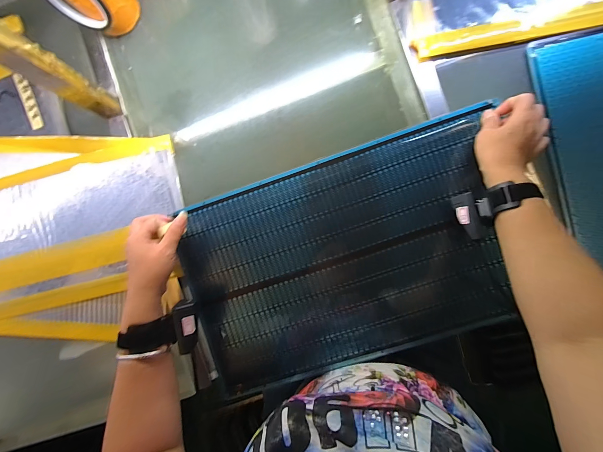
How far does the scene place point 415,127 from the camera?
16.22 inches

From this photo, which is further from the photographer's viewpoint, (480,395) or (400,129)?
(480,395)

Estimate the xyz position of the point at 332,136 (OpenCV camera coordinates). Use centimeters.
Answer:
(5.1, -14.7, 42.9)

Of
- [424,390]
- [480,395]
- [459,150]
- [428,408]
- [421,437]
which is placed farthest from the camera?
[480,395]

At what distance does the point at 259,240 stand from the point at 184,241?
0.405 ft

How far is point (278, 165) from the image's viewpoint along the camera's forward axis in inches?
17.00

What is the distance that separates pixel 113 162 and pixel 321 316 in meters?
0.417

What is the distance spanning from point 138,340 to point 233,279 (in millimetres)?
148

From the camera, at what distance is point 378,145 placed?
16.38 inches

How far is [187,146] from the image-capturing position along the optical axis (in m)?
0.434

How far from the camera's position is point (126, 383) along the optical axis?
0.322 m

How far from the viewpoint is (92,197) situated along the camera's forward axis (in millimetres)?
429

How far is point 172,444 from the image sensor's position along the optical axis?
33.3cm

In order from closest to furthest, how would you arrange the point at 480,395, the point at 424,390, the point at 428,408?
1. the point at 428,408
2. the point at 424,390
3. the point at 480,395

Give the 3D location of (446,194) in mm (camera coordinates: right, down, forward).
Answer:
(225, -48, 408)

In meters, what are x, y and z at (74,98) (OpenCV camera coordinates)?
(-0.323, -0.182, 0.374)

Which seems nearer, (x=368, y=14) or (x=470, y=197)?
(x=470, y=197)

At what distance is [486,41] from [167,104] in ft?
1.705

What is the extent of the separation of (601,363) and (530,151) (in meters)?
0.264

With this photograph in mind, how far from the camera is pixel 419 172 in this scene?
0.414 metres

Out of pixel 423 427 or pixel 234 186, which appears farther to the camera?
pixel 234 186

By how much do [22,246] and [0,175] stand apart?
0.123m

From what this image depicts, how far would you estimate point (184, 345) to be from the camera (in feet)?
1.204
